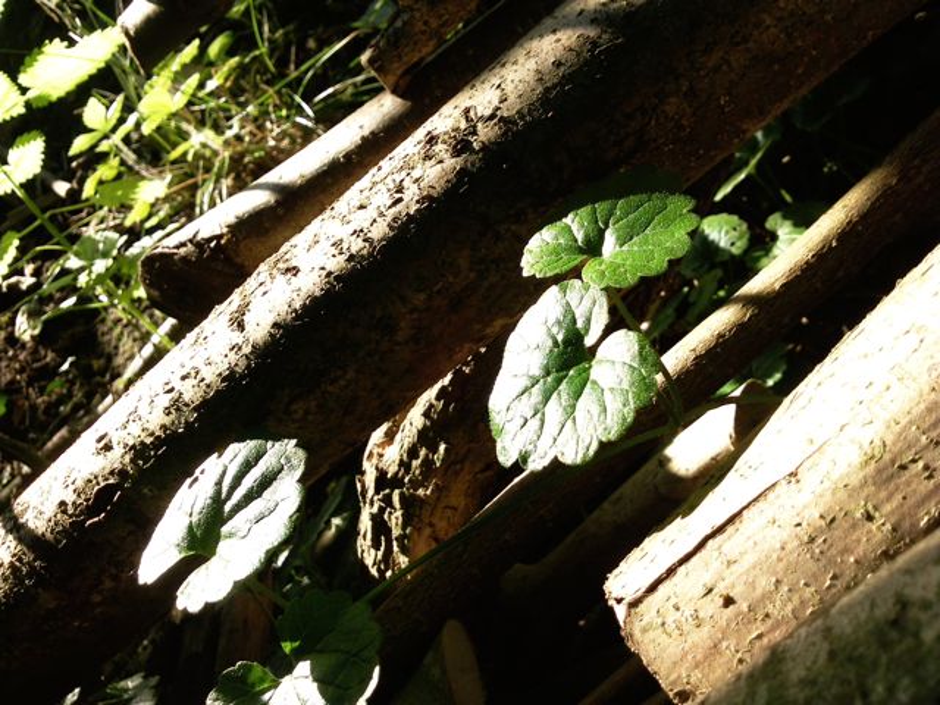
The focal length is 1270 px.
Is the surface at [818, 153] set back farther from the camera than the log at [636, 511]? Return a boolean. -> True
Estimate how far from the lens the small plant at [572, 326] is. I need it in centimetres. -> 31.7 cm from the camera.
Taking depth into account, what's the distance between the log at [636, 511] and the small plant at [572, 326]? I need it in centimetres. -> Around 6.9 cm.
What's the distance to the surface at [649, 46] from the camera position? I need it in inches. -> Somewhere near 14.0 in.
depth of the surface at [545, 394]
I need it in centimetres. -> About 31.0 cm from the camera.
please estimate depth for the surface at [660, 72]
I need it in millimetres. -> Somewhere near 355 mm.
